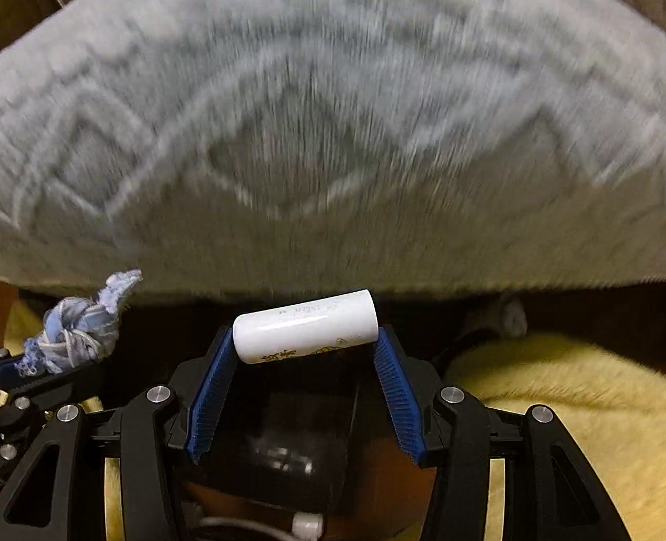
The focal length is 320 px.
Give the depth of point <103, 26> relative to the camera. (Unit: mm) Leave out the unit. 93
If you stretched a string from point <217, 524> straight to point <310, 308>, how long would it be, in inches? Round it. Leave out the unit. 18
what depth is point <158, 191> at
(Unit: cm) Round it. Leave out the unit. 12
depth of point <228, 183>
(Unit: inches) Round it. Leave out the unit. 5
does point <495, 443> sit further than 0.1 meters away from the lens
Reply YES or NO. NO.
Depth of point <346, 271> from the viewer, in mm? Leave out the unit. 178
